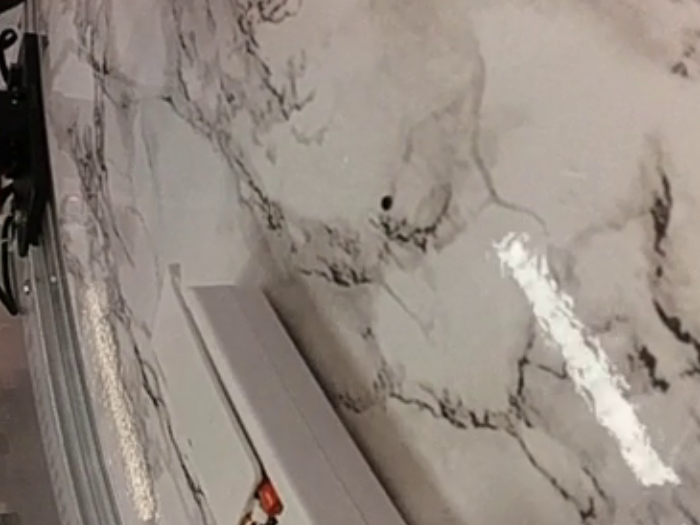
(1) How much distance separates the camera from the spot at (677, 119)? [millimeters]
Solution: 80 millimeters
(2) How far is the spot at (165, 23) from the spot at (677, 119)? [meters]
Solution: 0.201 meters
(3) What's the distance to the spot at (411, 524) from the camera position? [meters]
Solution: 0.119 meters
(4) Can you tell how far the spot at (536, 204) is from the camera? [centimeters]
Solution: 9.9 centimeters
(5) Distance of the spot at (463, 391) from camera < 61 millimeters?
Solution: No
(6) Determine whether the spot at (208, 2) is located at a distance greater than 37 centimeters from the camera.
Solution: No
